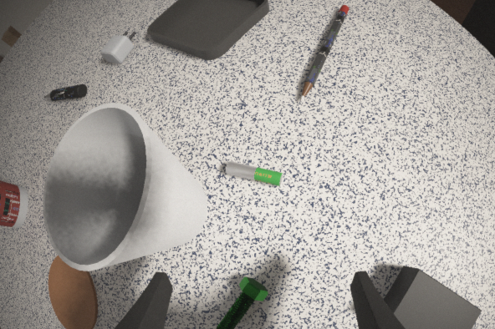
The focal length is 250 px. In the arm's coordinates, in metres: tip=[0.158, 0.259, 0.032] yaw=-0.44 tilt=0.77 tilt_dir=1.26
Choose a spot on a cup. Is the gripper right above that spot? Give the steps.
Cup: at (112, 192)
Where the gripper would land, going straight down: (272, 271)
Error right in the picture ≈ -0.117 m
Error up in the picture ≈ 0.056 m
Picture right, in the arm's axes = (cos(yaw), sin(yaw)) = (cos(-0.44), sin(-0.44)) = (0.905, -0.426)
Picture up, in the arm's axes = (-sin(yaw), cos(yaw)) = (0.426, 0.905)
Move = error right × picture right + error up × picture up = -0.117 × (0.905, -0.426) + 0.056 × (0.426, 0.905) = (-0.082, 0.101) m
New position = tip + move = (0.158, 0.259) + (-0.082, 0.101) = (0.076, 0.360) m
Distance to move = √((-0.082)² + 0.101²) = 0.130 m
Lined up (within 0.02 m)? 0.130 ≥ 0.02, so no
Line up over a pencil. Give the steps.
Pencil: at (324, 51)
Where the gripper would land, going straight down: (272, 271)
Error right in the picture ≈ 0.052 m
Error up in the picture ≈ 0.194 m
Picture right, in the arm's axes = (cos(yaw), sin(yaw)) = (cos(-0.44), sin(-0.44)) = (0.905, -0.426)
Picture up, in the arm's axes = (-sin(yaw), cos(yaw)) = (0.426, 0.905)
Move = error right × picture right + error up × picture up = 0.052 × (0.905, -0.426) + 0.194 × (0.426, 0.905) = (0.130, 0.153) m
New position = tip + move = (0.158, 0.259) + (0.130, 0.153) = (0.288, 0.412) m
Distance to move = √(0.130² + 0.153²) = 0.201 m
Lined up already (within 0.02 m)? 0.201 ≥ 0.02, so no
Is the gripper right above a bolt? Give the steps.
Bolt: at (242, 305)
Where the gripper would land, going straight down: (272, 271)
Error right in the picture ≈ -0.021 m
Error up in the picture ≈ -0.024 m
Picture right, in the arm's axes = (cos(yaw), sin(yaw)) = (cos(-0.44), sin(-0.44)) = (0.905, -0.426)
Picture up, in the arm's axes = (-sin(yaw), cos(yaw)) = (0.426, 0.905)
Move = error right × picture right + error up × picture up = -0.021 × (0.905, -0.426) + (-0.024) × (0.426, 0.905) = (-0.029, -0.013) m
New position = tip + move = (0.158, 0.259) + (-0.029, -0.013) = (0.129, 0.246) m
Distance to move = √((-0.029)² + (-0.013)²) = 0.032 m
Lined up (within 0.02 m)? 0.032 ≥ 0.02, so no
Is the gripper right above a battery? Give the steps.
Battery: at (254, 173)
Where the gripper would land, going straight down: (272, 271)
Error right in the picture ≈ -0.011 m
Error up in the picture ≈ 0.073 m
Picture right, in the arm's axes = (cos(yaw), sin(yaw)) = (cos(-0.44), sin(-0.44)) = (0.905, -0.426)
Picture up, in the arm's axes = (-sin(yaw), cos(yaw)) = (0.426, 0.905)
Move = error right × picture right + error up × picture up = -0.011 × (0.905, -0.426) + 0.073 × (0.426, 0.905) = (0.021, 0.071) m
New position = tip + move = (0.158, 0.259) + (0.021, 0.071) = (0.179, 0.330) m
Distance to move = √(0.021² + 0.071²) = 0.074 m
Lined up (within 0.02 m)? 0.074 ≥ 0.02, so no
